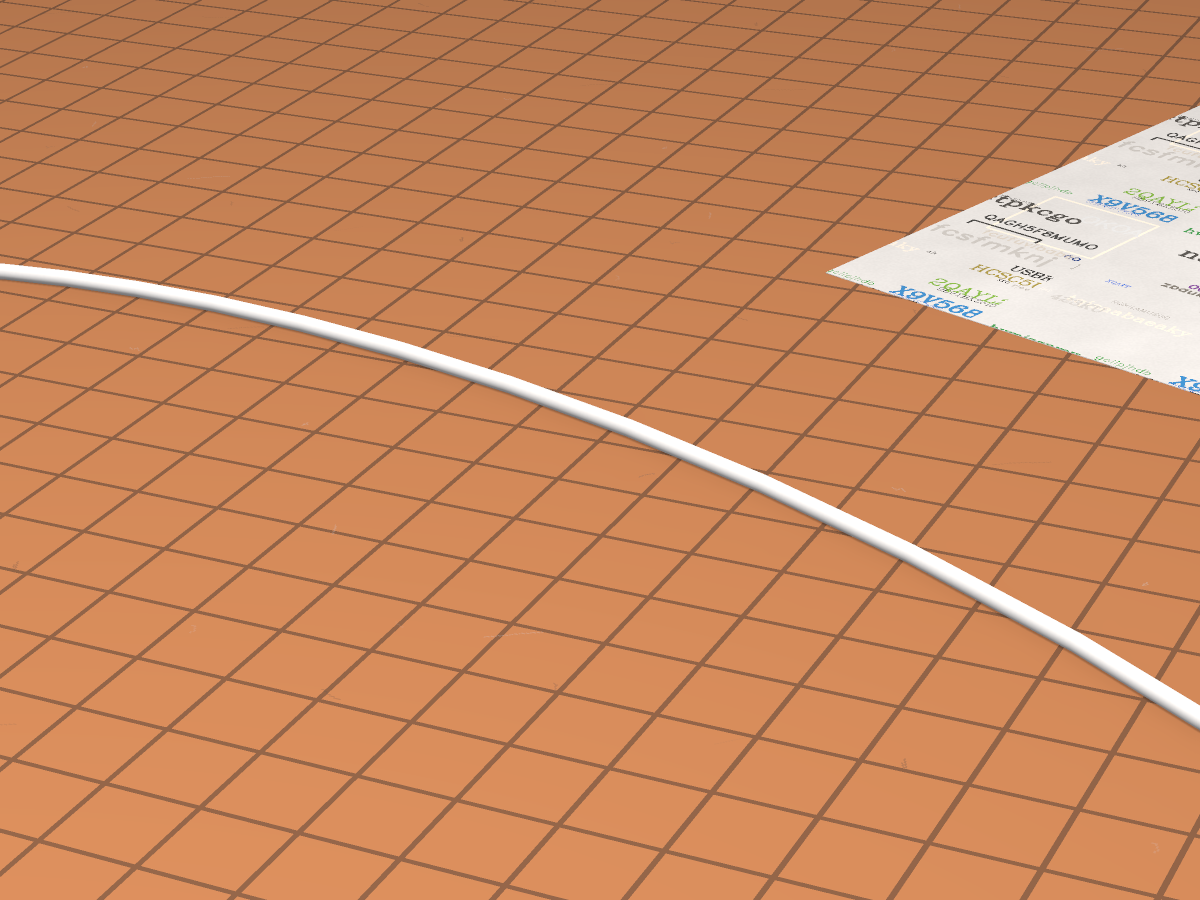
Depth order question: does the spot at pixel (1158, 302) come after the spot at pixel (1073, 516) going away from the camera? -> Yes
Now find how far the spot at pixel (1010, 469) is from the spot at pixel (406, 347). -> Just about 16.0 centimeters.
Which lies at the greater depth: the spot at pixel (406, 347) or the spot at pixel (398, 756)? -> It would be the spot at pixel (406, 347).
